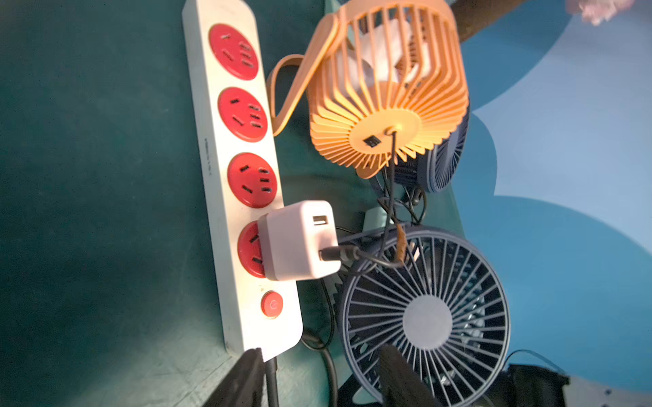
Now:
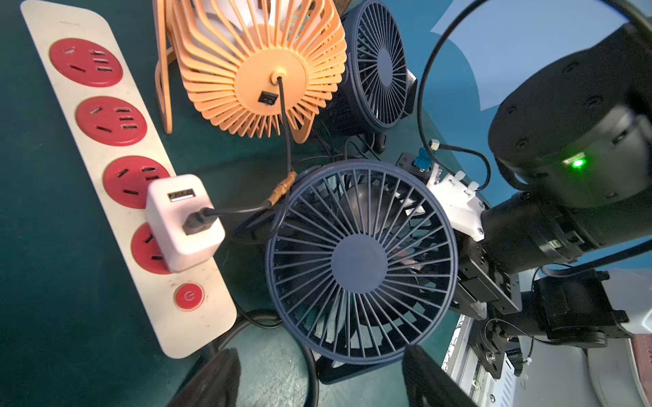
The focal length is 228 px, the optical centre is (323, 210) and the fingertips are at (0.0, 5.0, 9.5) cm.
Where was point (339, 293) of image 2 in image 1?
[403, 343]
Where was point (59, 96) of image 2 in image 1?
[209, 77]
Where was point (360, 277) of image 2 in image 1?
[426, 335]
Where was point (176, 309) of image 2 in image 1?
[261, 312]
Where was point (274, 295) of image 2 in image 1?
[344, 326]
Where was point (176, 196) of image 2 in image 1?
[316, 219]
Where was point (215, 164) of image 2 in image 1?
[296, 175]
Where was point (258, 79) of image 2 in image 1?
[376, 128]
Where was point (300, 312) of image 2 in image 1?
[361, 349]
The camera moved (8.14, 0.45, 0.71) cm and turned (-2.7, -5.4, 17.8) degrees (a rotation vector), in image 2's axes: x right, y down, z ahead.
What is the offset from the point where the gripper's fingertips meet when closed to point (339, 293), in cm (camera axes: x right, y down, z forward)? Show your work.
In image 1: (403, 343)
Lens distortion: small
Corrected for the turn = (403, 343) rotated by (2.7, 5.4, -17.8) degrees = (462, 300)
Parallax in x = 462 − 339 = 123 px
Pixels from centre = 462 − 323 = 139 px
Depth = (focal length × move right − pixels from centre × move ahead) ÷ parallax = (228 × 8.14 − 139 × 0.71) ÷ 123 = (1855.92 − 98.69) ÷ 123 = 1757.23 ÷ 123 = 14.3 cm
Right of the camera ≈ 1.0 cm
Down from the camera ≈ 4.9 cm
From the fingertips = (right, down, depth) − fingertips = (1.0, 4.9, 14.3) − (0.0, 5.0, 9.5) = (1.0, -0.1, 4.8) cm
Between the fingers? no
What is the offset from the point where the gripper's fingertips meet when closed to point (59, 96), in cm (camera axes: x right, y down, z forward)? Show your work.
In image 1: (209, 77)
Lens distortion: small
Corrected for the turn = (209, 77) rotated by (2.7, 5.4, -17.8) degrees = (197, 107)
Parallax in x = 197 − 59 = 138 px
Pixels from centre = 197 − 323 = -126 px
Depth = (focal length × move right − pixels from centre × move ahead) ÷ parallax = (228 × 8.14 − (-126) × 0.71) ÷ 138 = (1855.92 − (-89.46)) ÷ 138 = 1945.38 ÷ 138 = 14.1 cm
Right of the camera ≈ -16.3 cm
Down from the camera ≈ -6.7 cm
From the fingertips = (right, down, depth) − fingertips = (-16.3, -6.7, 14.1) − (0.0, 5.0, 9.5) = (-16.3, -11.7, 4.6) cm
Between the fingers? no
